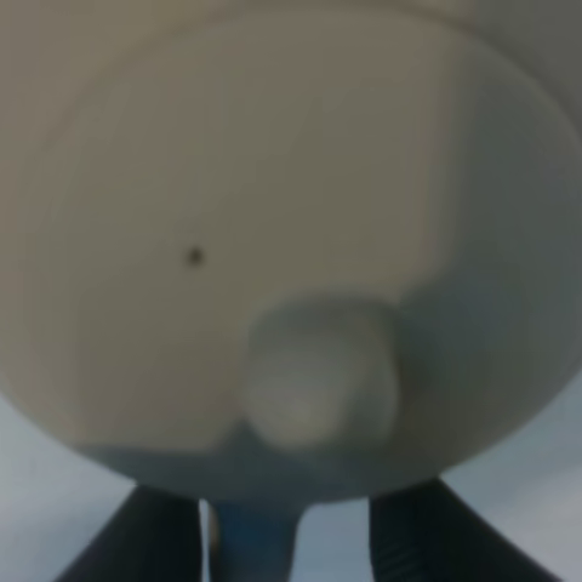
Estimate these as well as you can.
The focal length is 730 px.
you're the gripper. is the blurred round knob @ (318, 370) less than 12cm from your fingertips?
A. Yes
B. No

A

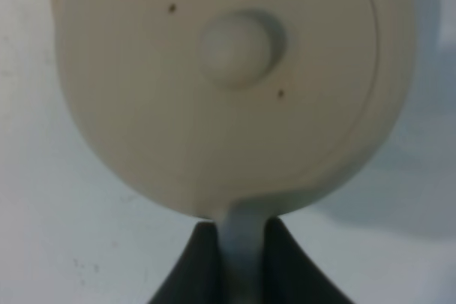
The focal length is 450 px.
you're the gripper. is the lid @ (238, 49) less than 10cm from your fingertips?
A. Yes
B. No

A

